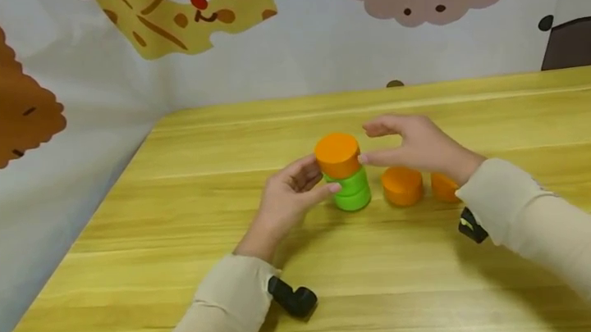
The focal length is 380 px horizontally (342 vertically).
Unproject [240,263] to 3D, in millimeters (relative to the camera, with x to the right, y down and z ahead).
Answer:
(-52, 110, 431)

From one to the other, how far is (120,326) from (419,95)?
556 millimetres

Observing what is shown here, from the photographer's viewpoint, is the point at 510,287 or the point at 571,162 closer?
the point at 510,287

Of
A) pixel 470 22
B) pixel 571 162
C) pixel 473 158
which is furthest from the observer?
pixel 470 22

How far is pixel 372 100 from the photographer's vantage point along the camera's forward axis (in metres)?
0.69

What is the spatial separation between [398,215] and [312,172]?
0.13 meters

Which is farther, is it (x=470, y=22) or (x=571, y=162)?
(x=470, y=22)

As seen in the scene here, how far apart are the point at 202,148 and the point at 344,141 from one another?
0.34 meters

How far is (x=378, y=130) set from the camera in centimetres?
45.2

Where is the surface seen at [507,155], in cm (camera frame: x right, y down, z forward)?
(30.0, -1.3, 50.2)

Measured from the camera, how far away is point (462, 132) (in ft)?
1.81

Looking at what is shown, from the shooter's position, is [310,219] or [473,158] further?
[310,219]

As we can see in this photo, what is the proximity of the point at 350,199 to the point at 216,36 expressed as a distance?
0.39 m

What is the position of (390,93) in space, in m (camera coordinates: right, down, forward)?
(0.176, -0.149, 0.690)

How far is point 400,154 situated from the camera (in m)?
0.39

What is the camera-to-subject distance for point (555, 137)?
19.55 inches

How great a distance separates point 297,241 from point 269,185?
3.72 inches

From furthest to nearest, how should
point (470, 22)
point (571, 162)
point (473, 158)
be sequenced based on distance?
point (470, 22) > point (571, 162) > point (473, 158)

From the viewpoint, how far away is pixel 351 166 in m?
0.46

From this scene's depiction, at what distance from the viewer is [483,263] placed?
424 millimetres

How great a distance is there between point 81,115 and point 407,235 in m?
0.53

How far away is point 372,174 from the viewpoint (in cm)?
53.7

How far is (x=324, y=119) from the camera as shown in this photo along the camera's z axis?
687mm
